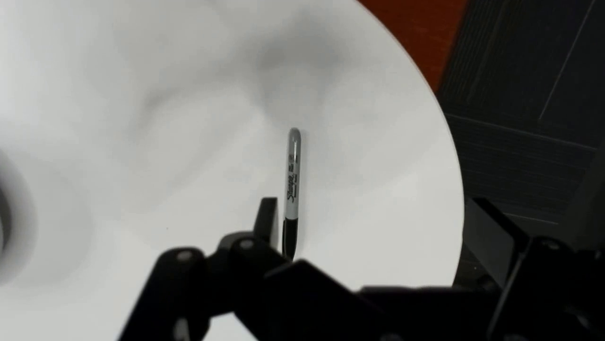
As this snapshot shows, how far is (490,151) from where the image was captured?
3.746ft

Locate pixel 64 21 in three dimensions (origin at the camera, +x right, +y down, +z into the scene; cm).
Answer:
(-18.9, -11.8, 27.3)

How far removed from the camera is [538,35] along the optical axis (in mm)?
1020

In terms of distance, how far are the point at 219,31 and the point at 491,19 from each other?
98.6 centimetres

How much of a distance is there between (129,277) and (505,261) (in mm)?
348

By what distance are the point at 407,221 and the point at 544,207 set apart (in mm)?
1156

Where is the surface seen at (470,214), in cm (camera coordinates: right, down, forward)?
(7.4, 1.9, 15.4)

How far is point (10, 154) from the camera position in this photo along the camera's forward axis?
0.993 feet

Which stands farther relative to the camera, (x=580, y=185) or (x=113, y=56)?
(x=580, y=185)

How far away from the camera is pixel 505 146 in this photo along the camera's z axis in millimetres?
1141

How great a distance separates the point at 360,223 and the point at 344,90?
135 millimetres

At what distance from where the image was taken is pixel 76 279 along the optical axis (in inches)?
13.81

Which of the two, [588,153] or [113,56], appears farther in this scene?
[588,153]

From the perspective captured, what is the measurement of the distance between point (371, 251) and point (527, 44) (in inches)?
39.25

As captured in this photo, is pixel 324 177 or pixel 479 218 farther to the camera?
pixel 324 177

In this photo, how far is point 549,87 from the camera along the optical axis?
1080 mm

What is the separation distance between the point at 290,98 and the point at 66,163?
0.682 feet

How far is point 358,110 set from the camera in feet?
1.036

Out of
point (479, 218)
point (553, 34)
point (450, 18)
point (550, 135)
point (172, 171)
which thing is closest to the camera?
point (479, 218)

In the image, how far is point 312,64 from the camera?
299 mm

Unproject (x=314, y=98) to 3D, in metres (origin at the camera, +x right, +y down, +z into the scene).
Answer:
(0.008, -0.066, 0.309)

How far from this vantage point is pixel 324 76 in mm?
303

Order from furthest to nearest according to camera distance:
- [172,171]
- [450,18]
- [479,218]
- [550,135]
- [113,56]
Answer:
[550,135] > [450,18] > [172,171] > [113,56] > [479,218]
